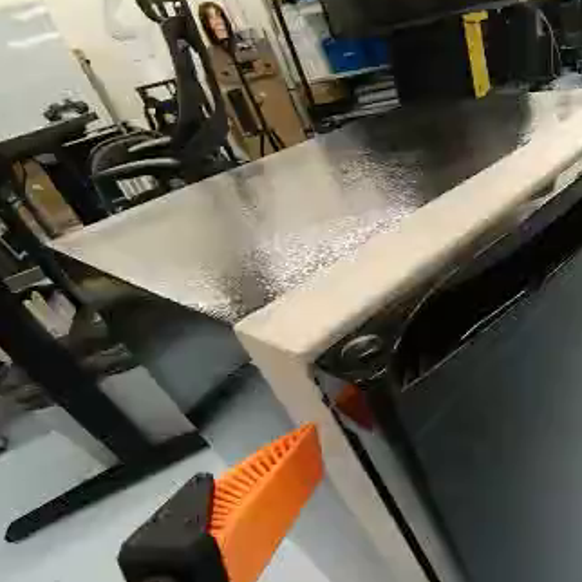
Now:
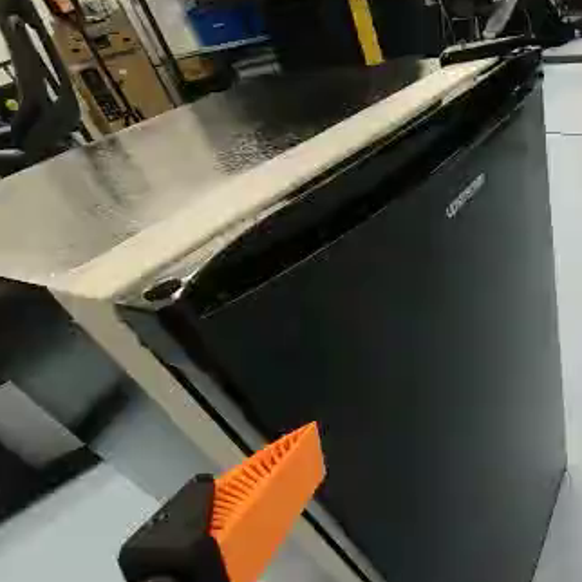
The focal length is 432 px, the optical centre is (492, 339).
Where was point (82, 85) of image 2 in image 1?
[229, 105]
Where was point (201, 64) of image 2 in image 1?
[329, 89]
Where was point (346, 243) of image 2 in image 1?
[533, 298]
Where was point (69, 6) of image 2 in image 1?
[224, 34]
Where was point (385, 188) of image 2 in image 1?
[567, 234]
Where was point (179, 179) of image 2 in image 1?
[348, 211]
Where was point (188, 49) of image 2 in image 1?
[320, 75]
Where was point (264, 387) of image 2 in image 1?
[440, 462]
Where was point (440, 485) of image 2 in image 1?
[564, 557]
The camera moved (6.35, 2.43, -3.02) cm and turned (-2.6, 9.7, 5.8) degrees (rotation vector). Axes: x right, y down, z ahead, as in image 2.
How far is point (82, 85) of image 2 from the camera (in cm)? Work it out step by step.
Same point in image 1: (229, 105)
Lens distortion: too large to triangulate
Depth by eye: about 332.8 cm
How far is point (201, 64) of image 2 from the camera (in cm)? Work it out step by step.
Same point in image 1: (329, 89)
Lens distortion: too large to triangulate
Depth by eye: about 383.8 cm
